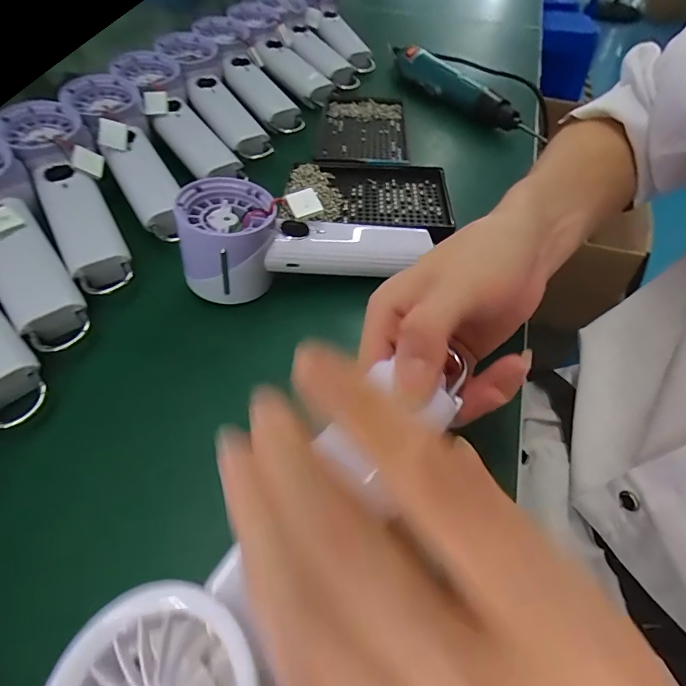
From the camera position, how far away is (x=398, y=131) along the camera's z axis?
1.486ft

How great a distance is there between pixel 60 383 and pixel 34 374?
1.4 centimetres

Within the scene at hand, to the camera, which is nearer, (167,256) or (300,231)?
(300,231)

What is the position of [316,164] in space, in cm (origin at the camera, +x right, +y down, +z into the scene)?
(-2.4, -16.0, 37.5)

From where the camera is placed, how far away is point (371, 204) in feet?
1.172

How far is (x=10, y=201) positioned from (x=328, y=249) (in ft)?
0.741

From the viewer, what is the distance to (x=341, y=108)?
1.540 feet

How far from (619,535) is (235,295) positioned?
277 millimetres

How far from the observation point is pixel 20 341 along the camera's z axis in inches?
9.92

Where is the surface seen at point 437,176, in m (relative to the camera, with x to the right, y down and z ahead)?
(0.086, -0.152, 0.381)

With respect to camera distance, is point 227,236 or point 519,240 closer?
point 519,240

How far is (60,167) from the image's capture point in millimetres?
318

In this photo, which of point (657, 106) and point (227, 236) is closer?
point (227, 236)

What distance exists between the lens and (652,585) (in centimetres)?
22.4

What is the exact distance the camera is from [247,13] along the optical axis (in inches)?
20.41

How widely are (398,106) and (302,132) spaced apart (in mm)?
115

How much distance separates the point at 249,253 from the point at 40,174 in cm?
18.8

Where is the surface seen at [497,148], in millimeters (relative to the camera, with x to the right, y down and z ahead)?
(171, -217, 465)

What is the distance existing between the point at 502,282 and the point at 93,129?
35.7 cm

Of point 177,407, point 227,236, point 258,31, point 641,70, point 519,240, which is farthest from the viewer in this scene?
point 258,31

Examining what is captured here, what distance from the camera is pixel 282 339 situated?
11.86 inches

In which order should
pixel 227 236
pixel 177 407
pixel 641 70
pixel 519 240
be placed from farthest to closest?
pixel 641 70
pixel 177 407
pixel 227 236
pixel 519 240

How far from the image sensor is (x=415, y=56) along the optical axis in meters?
0.534
